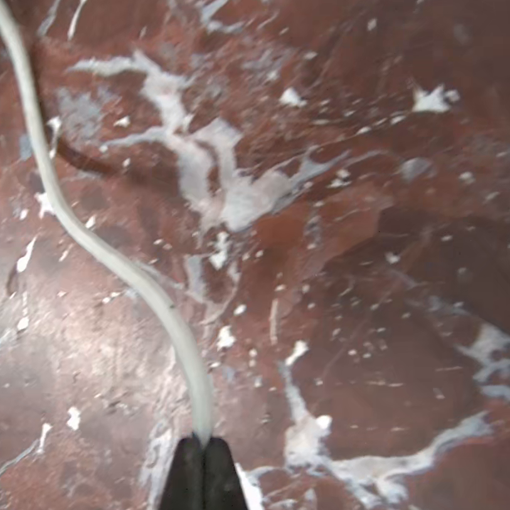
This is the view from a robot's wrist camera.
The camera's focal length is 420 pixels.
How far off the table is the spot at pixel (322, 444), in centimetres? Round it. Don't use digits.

Zero centimetres.

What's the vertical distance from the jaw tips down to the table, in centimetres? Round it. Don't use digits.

Seven centimetres.

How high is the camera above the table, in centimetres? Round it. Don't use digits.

Sixteen centimetres.

